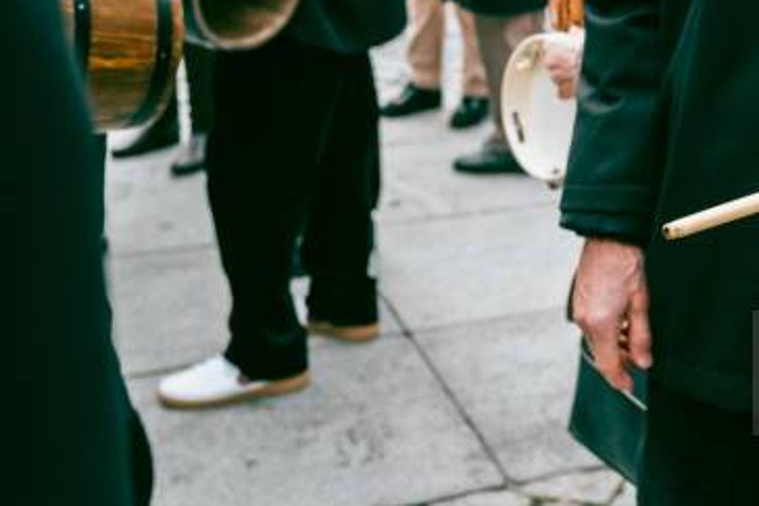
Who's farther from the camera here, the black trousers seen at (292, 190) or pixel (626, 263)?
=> the black trousers seen at (292, 190)
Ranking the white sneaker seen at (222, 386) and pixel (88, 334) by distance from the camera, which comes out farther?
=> the white sneaker seen at (222, 386)
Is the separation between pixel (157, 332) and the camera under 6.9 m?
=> yes
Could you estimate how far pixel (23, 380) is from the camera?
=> 1.76 m
